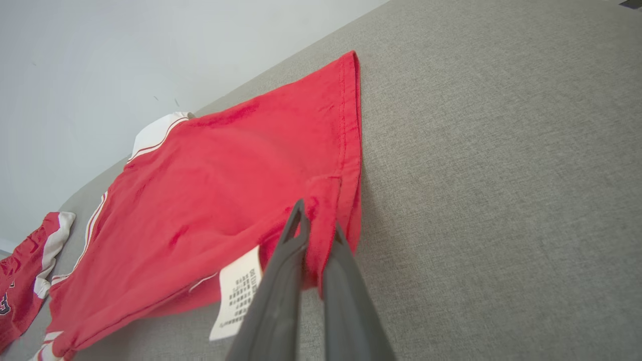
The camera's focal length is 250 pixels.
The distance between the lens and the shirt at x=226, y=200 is 8.6 inches.
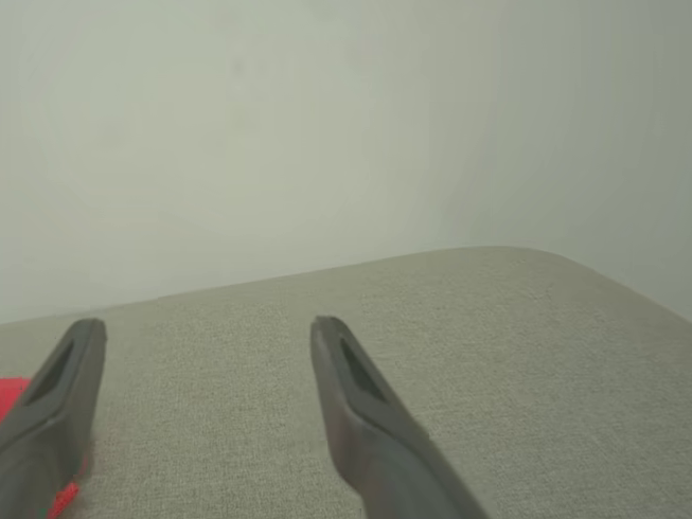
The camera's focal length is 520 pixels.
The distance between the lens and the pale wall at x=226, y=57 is 22.2 inches.
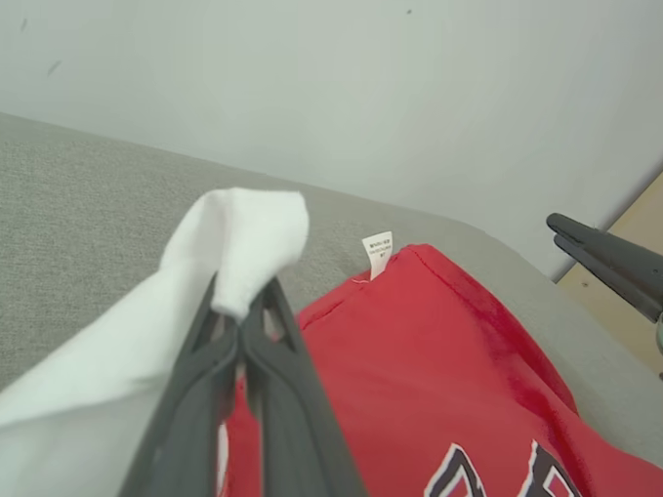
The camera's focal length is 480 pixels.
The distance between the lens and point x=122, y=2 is 16.4 inches.
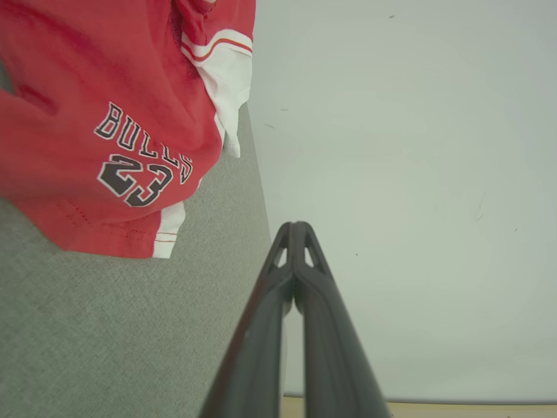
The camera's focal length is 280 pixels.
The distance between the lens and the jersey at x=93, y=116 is 5.2 inches.
